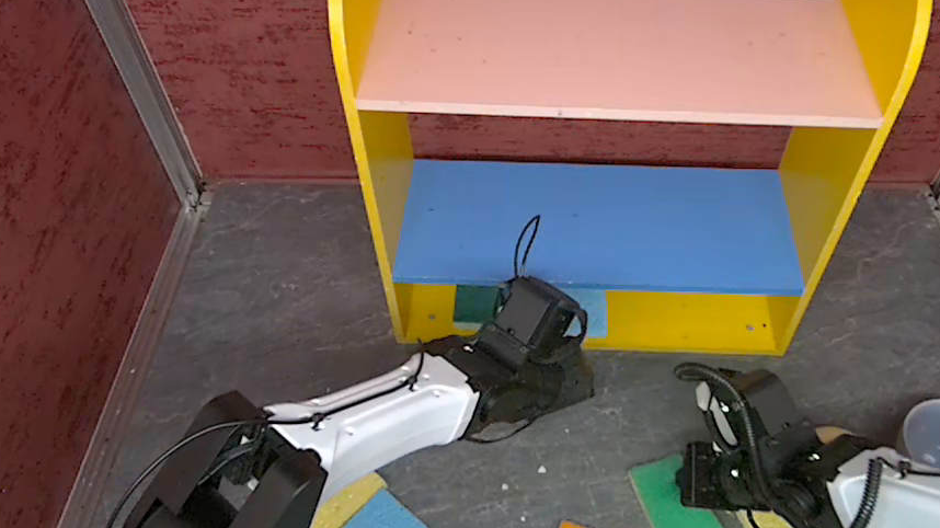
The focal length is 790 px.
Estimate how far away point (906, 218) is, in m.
1.21
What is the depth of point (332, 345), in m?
1.05
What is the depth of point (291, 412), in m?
0.52
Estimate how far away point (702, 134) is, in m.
1.20
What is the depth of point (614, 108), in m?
0.74
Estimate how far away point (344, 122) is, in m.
0.76
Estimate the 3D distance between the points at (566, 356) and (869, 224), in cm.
62.9
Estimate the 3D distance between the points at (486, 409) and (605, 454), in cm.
33.8
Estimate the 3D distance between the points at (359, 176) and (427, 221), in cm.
19.7
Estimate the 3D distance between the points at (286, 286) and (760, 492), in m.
0.70
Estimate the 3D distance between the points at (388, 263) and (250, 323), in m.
0.28
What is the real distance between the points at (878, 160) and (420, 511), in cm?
61.7
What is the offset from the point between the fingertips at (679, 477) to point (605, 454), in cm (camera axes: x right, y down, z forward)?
-8.3, -1.9, 3.4
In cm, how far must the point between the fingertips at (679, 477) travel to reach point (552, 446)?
15.5
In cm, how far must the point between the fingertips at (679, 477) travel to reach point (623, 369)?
17.5
